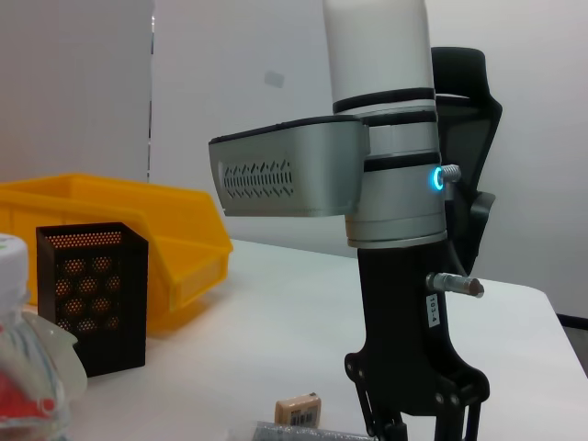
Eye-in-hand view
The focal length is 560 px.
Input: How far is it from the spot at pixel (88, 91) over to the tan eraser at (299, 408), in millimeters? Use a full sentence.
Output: Measured in 3D, the distance from the spot at pixel (88, 91) to the tan eraser at (299, 408) is 549 mm.
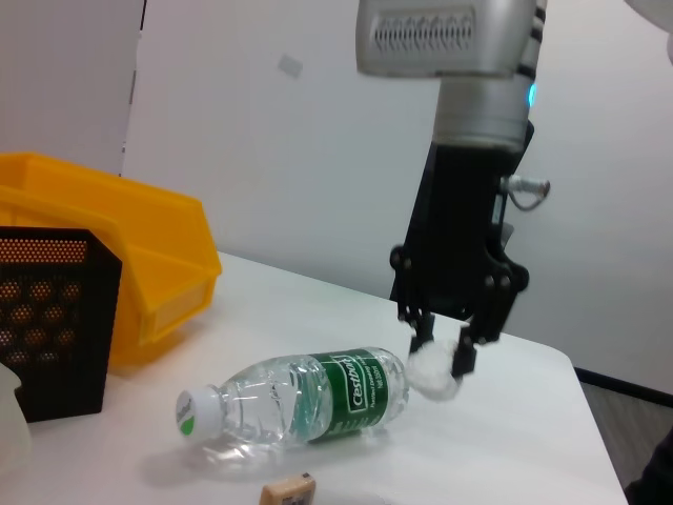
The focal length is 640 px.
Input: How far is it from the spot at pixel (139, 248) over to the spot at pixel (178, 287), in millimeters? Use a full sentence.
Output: Measured in 3D, the distance from the spot at pixel (139, 248) to the spot at pixel (178, 287) is 101 mm.
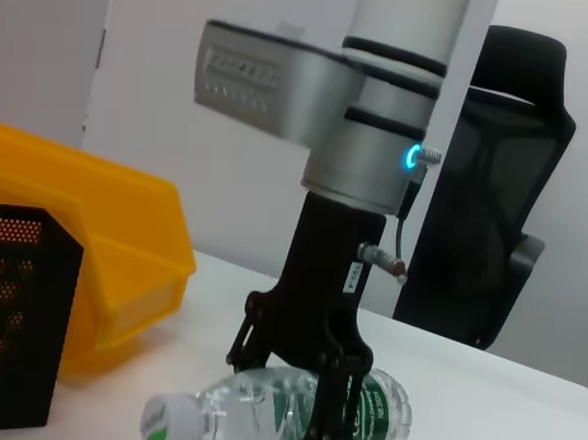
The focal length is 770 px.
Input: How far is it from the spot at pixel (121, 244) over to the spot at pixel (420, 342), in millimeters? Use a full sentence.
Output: Measured in 3D, the distance from the spot at pixel (121, 244) to the spot at pixel (420, 342) is 328 mm.
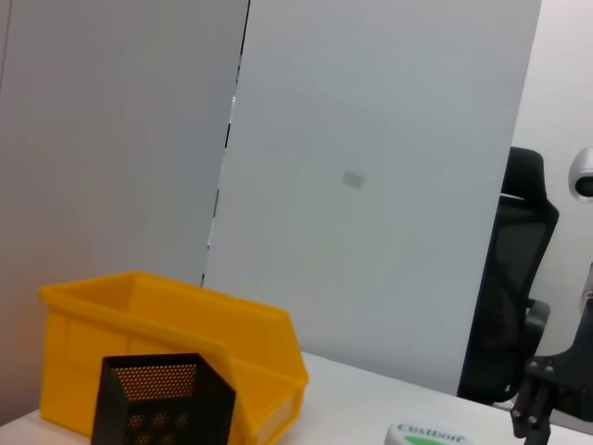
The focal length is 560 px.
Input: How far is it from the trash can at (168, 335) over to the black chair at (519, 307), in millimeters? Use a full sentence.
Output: Measured in 3D, the distance from the trash can at (168, 335) to the black chair at (519, 307) is 1882 mm.
